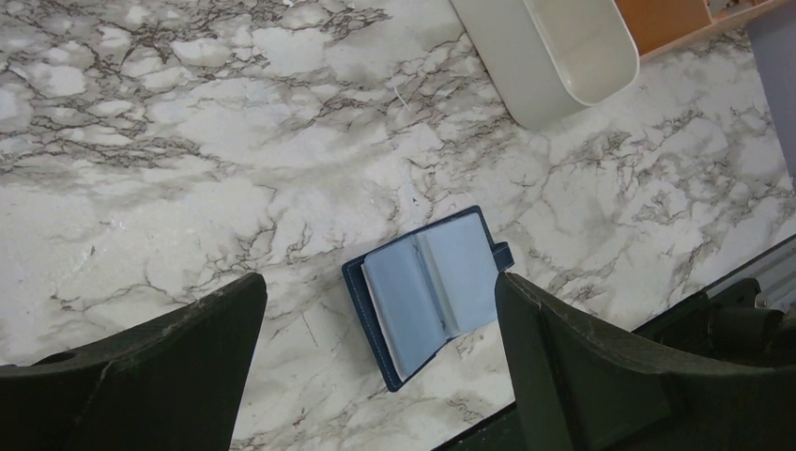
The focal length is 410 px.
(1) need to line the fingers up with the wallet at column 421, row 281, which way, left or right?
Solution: right
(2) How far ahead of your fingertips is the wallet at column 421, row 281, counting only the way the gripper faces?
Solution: ~0.104 m
